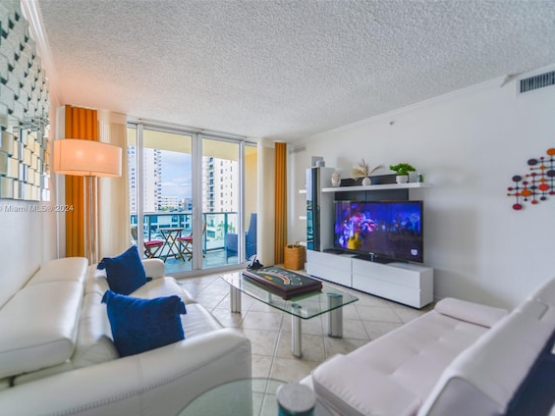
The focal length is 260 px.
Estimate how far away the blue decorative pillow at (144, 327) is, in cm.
108.3
